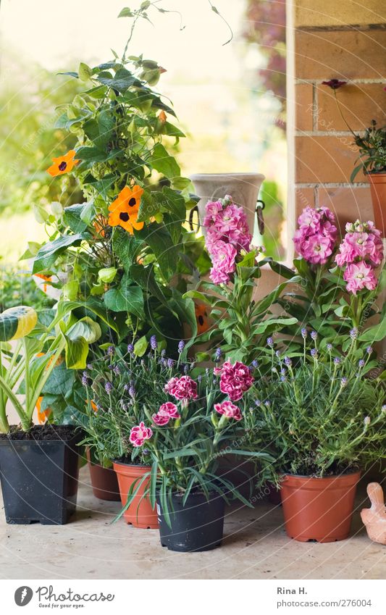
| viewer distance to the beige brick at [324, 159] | 200 cm |
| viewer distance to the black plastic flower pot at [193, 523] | 165 cm |
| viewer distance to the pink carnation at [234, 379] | 162 cm |
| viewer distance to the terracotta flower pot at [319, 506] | 167 cm |
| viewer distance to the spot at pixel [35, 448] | 176 cm |
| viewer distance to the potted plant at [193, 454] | 162 cm |
